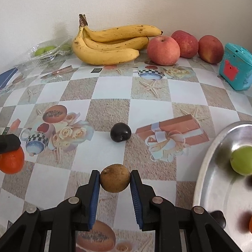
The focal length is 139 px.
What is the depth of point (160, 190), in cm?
14.5
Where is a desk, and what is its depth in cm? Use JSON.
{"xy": [109, 109], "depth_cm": 21.2}
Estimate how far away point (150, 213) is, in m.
0.07
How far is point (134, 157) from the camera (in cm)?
17.0
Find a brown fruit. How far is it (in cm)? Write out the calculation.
Pixel: (114, 178)
Opposite edges: (115, 163), (115, 192)
Apparent size = 192 - 163 = 29 px
True size ≈ 2.5 cm
Distance = focal length * true size / apparent size = 139 * 2.5 / 29 = 12.0 cm
